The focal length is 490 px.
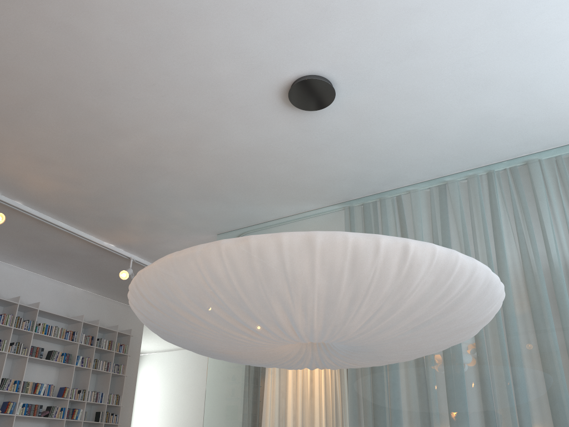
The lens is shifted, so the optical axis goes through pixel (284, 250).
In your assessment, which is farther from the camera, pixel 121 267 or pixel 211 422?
pixel 121 267

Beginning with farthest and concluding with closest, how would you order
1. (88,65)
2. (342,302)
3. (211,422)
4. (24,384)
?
1. (24,384)
2. (211,422)
3. (88,65)
4. (342,302)

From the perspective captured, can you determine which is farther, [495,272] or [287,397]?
[287,397]

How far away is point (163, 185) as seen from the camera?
3386mm

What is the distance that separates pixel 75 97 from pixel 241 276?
1734 millimetres

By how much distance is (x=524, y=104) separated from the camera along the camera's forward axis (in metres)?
2.58

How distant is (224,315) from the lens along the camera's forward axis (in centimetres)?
159

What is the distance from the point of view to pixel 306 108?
2.58 meters

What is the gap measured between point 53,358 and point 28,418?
0.59m

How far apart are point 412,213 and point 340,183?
20.4 inches

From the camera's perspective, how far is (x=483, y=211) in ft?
9.88

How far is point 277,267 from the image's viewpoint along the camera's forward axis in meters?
1.39

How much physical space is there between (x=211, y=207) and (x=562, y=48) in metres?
2.38

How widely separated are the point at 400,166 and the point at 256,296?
1.97m

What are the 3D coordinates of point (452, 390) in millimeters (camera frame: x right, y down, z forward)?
(938, 781, 2742)

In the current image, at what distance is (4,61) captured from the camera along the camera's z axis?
235 centimetres

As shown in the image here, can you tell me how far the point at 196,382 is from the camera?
25.7 feet

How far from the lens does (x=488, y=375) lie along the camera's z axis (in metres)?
2.67

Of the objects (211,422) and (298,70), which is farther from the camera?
(211,422)

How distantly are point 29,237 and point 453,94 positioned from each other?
3.56m

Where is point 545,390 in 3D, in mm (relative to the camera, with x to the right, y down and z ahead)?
(1339, 714, 2516)

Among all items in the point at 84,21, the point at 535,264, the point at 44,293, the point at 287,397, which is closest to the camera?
the point at 84,21

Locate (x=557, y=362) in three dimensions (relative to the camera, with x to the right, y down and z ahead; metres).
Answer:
(1.41, 0.58, 2.53)
